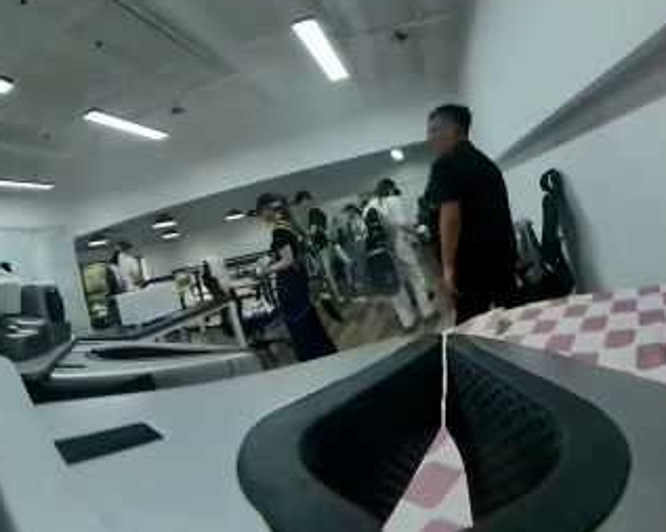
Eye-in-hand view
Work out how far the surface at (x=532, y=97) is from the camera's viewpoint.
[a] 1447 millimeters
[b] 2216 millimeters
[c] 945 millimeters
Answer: [a]
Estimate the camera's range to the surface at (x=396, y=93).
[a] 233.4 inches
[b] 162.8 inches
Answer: [b]
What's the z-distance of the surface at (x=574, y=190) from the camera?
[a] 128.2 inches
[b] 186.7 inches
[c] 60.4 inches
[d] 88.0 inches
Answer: [c]
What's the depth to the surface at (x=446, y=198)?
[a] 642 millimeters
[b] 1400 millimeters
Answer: [b]
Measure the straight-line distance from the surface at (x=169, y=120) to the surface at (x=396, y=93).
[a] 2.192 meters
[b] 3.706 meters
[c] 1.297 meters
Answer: [b]
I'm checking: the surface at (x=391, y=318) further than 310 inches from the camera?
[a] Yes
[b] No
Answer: [b]
